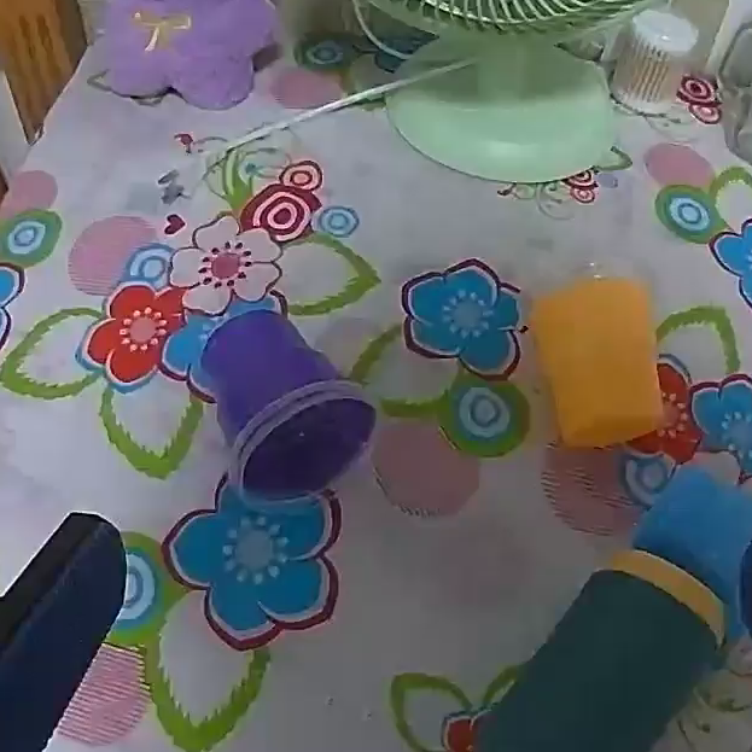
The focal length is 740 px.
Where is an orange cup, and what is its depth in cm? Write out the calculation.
Location: (596, 359)
Opposite edges: (540, 370), (656, 355)
Size in pixels = √((656 - 540)² + (370 - 355)²) = 117 px
Actual size ≈ 5.9 cm
Depth = focal length · actual size / size in pixels = 740 · 5.9 / 117 = 37.3 cm
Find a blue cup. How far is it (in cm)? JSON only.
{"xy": [710, 532], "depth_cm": 30.0}
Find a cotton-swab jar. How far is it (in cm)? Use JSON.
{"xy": [648, 58], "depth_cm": 53.5}
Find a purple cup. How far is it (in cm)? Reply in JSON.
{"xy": [289, 408], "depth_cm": 30.4}
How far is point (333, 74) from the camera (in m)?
0.57
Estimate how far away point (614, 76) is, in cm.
57.8
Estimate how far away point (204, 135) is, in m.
0.52
